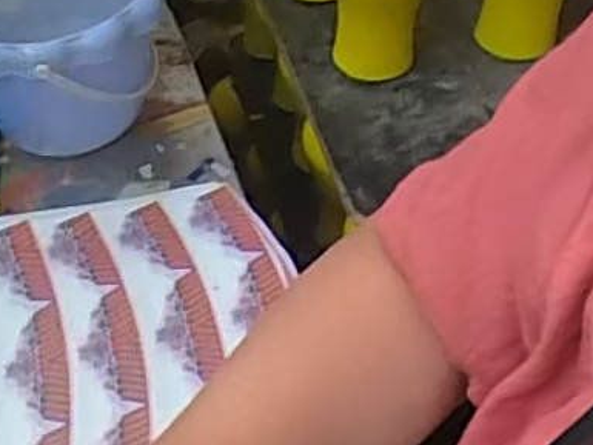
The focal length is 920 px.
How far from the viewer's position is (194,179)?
621 millimetres

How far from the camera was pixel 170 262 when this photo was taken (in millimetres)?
565

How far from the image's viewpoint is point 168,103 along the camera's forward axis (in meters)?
0.675

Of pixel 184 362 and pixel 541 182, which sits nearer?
pixel 541 182

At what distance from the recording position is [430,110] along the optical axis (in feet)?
2.553

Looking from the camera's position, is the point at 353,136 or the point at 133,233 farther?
the point at 353,136

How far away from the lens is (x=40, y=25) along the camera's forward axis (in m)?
0.639

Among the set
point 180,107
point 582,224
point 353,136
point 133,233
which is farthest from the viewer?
point 353,136

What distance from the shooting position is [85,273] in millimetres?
563

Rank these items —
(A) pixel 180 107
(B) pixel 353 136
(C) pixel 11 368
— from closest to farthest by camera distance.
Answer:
(C) pixel 11 368 < (A) pixel 180 107 < (B) pixel 353 136

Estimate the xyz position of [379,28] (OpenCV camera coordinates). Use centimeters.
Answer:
(6.8, -16.0, 76.0)

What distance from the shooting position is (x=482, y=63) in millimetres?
814

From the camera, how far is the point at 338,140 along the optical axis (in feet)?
2.458

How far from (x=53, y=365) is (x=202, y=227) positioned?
0.425ft

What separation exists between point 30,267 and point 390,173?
0.296 meters

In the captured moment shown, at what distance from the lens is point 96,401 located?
50.2 centimetres

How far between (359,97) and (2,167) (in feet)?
1.024

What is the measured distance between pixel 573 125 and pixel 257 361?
0.155 m

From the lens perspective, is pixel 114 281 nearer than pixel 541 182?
No

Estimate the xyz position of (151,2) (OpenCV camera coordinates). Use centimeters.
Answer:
(-9.2, -14.0, 57.7)

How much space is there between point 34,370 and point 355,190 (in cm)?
29.8

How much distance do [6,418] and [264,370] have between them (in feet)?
0.662

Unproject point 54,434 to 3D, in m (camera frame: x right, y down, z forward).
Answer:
(-0.129, 0.113, 0.488)
